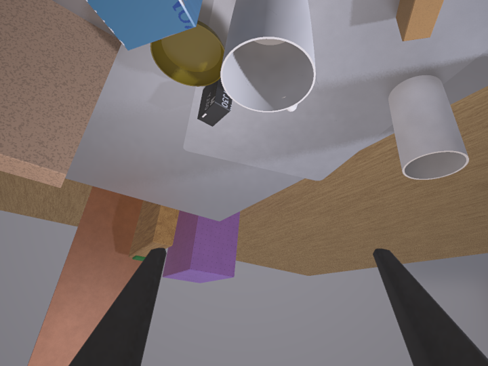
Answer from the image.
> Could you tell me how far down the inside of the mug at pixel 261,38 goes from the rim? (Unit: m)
0.089 metres
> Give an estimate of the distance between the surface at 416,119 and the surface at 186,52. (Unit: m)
0.264 metres
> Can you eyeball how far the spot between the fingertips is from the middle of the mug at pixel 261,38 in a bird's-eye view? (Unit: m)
0.053 metres
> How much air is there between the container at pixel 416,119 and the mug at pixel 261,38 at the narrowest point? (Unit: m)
0.125 metres
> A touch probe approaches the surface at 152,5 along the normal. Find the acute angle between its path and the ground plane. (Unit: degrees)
90°
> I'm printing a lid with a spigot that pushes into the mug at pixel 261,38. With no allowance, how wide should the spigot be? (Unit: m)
0.074 metres
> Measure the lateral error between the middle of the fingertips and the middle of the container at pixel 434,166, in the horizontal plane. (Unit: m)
0.234 metres
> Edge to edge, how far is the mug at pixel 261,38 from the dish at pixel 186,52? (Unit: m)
0.017 metres
